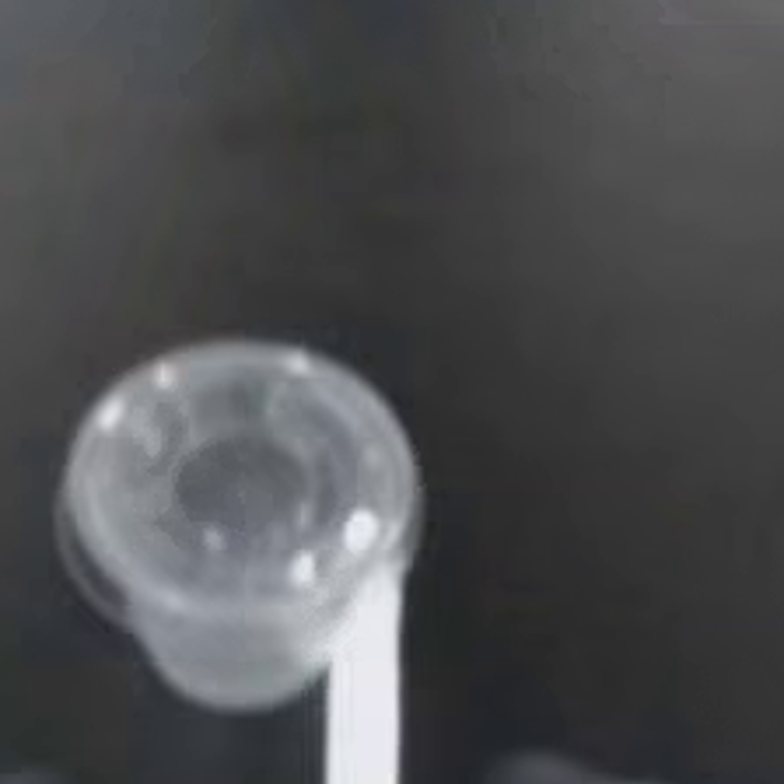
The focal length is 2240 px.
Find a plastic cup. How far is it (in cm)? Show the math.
Position in the image: (239, 481)
Opposite edges: (123, 623), (363, 383)
Apparent size = √((363 - 123)² + (623 - 383)²) = 339 px
True size ≈ 4.3 cm
Depth = focal length · true size / apparent size = 2240 · 4.3 / 339 = 28.4 cm
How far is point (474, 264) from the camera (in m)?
0.34
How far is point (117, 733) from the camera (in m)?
0.30
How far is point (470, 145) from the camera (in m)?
0.35
